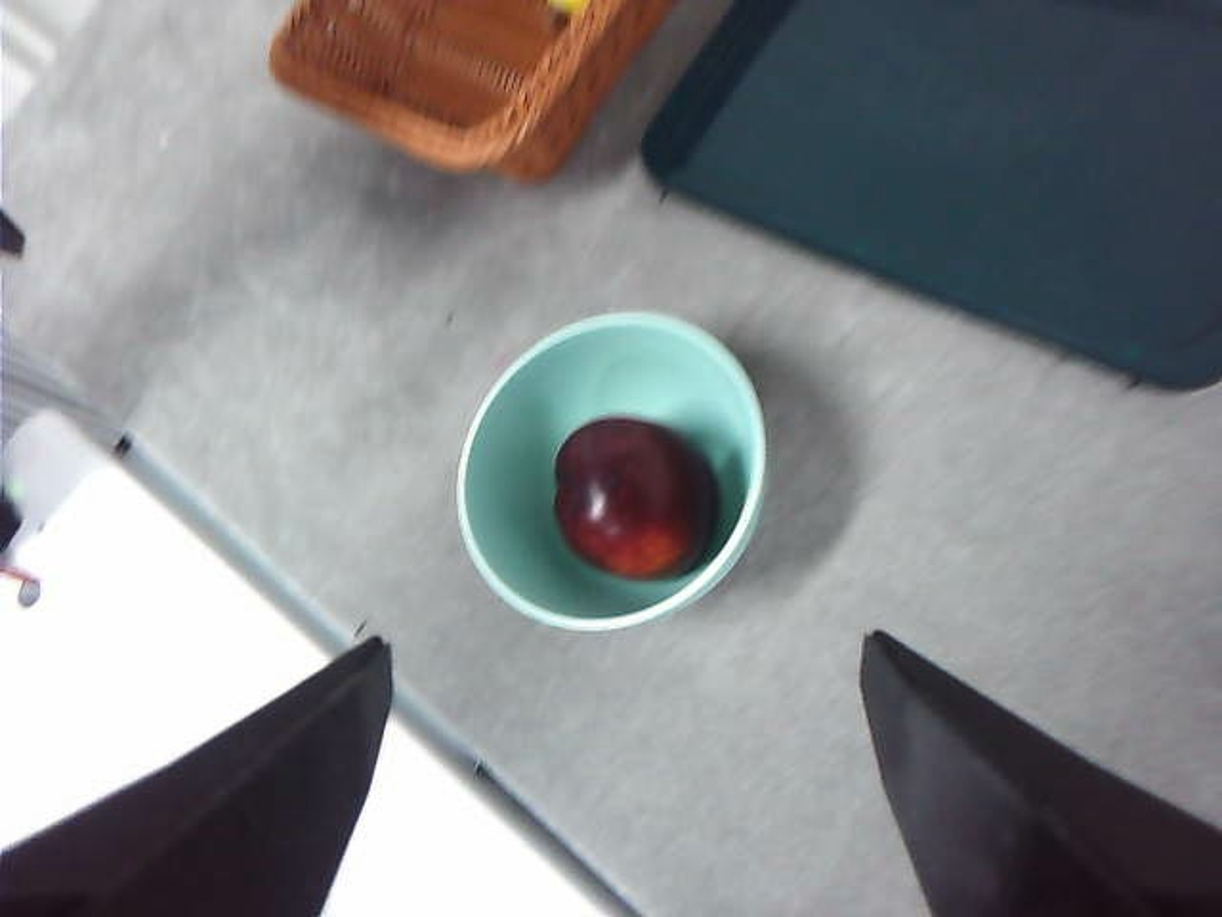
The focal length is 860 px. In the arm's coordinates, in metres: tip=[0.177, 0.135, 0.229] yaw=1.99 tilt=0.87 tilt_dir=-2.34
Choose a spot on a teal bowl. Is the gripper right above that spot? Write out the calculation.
Teal bowl: at (625, 363)
Going straight down, the gripper lands at: (863, 771)
Gap right in the picture ~ -0.070 m
Gap up in the picture ~ 0.150 m
Picture right, in the arm's axes = (cos(yaw), sin(yaw)) = (cos(1.99), sin(1.99)) = (-0.407, 0.913)
Picture up, in the arm's axes = (-sin(yaw), cos(yaw)) = (-0.913, -0.407)
Move = gap right * picture right + gap up * picture up = -0.070 * (-0.407, 0.913) + 0.150 * (-0.913, -0.407) = (-0.108, -0.125) m
Goal = tip + move = (0.177, 0.135) + (-0.108, -0.125) = (0.069, 0.010) m
Length of the move = sqrt((-0.108)**2 + (-0.125)**2) = 0.165 m
Lined up (within 0.02 m)? 0.165 >= 0.02, so no
